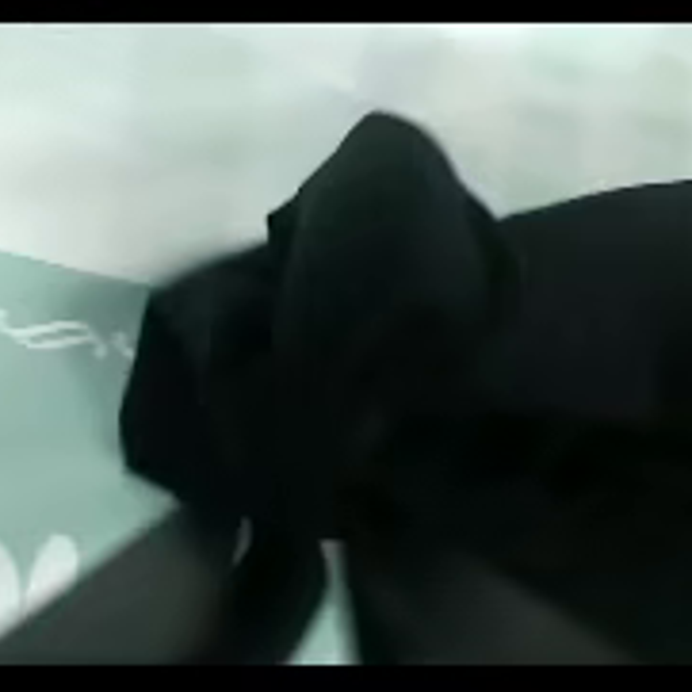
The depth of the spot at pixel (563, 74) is 369 mm.
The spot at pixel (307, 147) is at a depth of 290 mm.
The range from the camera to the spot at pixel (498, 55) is 345 mm.
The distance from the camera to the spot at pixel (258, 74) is 278 mm.
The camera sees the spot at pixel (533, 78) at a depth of 358 mm.
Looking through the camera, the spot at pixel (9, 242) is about 230 mm away.
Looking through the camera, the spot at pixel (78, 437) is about 241 mm away.
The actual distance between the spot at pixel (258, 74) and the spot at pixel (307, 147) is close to 27 mm.
